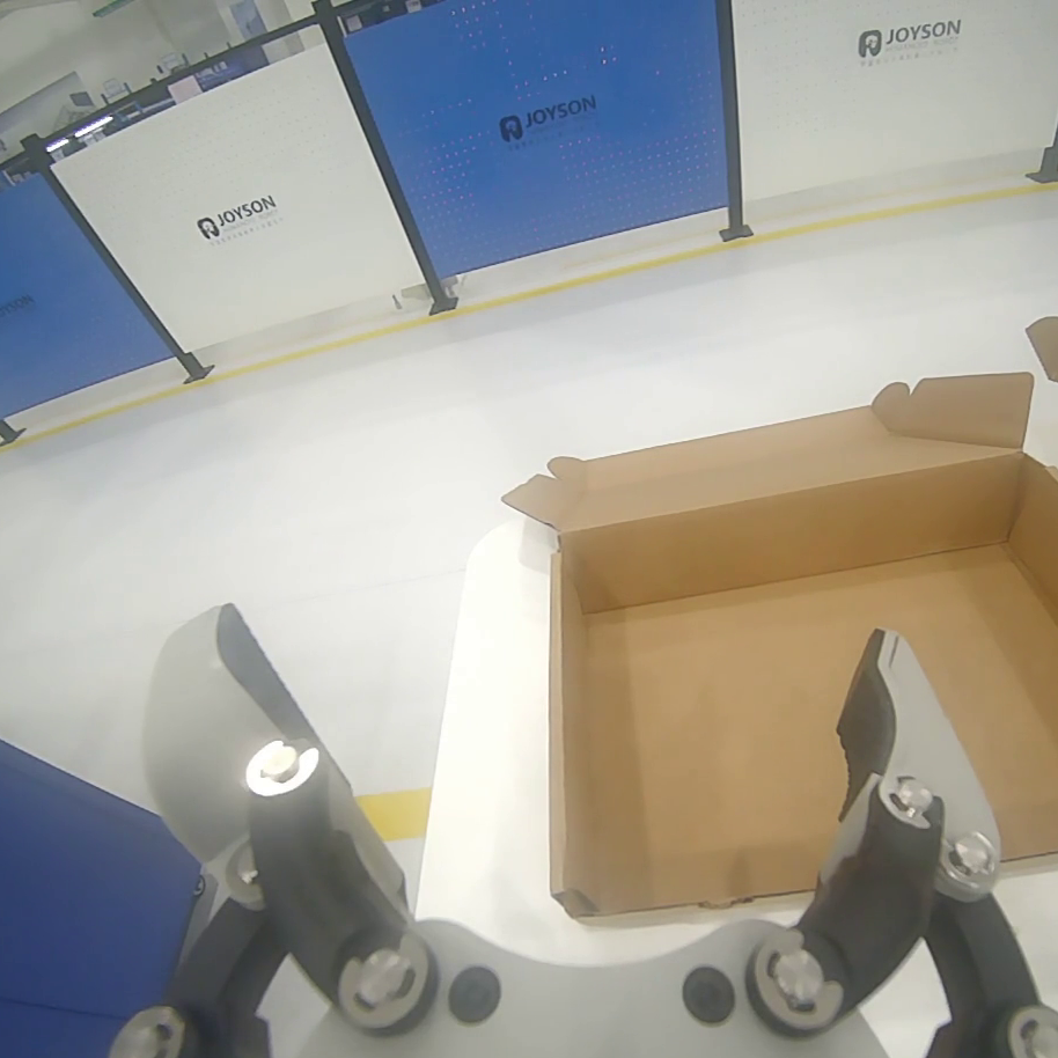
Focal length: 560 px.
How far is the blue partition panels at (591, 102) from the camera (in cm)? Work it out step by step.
True size ~ 151.8 cm
Endpoints: (389, 153), (719, 70)
Apparent size = sqrt((719 - 389)**2 + (153 - 70)**2) = 340 px
Distance = focal length * true size / apparent size = 560 * 151.8 / 340 = 250.0 cm
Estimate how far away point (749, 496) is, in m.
0.376
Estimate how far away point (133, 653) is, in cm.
173.3
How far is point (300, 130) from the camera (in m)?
2.376
